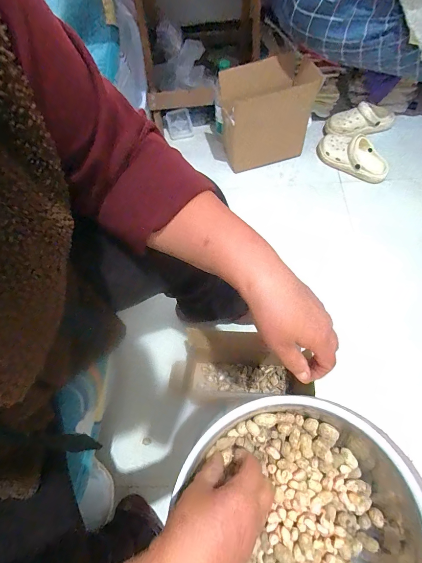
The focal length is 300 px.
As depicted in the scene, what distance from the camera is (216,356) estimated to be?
712 mm

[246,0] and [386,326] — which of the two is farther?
[246,0]

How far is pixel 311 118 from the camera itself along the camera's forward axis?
1037 millimetres

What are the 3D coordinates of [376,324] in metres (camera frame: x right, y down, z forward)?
(0.484, 0.129, 0.870)

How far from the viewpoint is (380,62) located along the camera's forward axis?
0.81 metres

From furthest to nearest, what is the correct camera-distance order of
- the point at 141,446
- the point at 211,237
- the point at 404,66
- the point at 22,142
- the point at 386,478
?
the point at 404,66, the point at 141,446, the point at 386,478, the point at 211,237, the point at 22,142

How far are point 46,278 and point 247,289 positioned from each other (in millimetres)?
159

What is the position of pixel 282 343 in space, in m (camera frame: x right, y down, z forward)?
(0.067, 0.059, 0.277)

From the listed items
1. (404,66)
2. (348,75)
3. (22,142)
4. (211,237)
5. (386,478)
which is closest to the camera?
(22,142)

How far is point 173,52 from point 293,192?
1.888ft

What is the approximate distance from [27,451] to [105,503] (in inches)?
11.63

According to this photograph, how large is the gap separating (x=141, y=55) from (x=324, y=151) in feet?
2.08

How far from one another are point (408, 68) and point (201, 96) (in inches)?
22.41

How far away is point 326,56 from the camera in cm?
83.1

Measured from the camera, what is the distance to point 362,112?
94.6 cm

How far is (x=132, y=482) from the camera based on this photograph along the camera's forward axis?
632mm

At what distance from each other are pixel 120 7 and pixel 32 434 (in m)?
1.10

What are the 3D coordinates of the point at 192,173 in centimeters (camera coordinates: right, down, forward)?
(-1.9, -10.9, 31.3)

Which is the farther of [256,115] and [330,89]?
[330,89]

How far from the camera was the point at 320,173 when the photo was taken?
953mm

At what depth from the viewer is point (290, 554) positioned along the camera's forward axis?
0.982 ft

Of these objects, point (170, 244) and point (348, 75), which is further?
point (348, 75)

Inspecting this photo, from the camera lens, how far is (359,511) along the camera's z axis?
1.035 ft
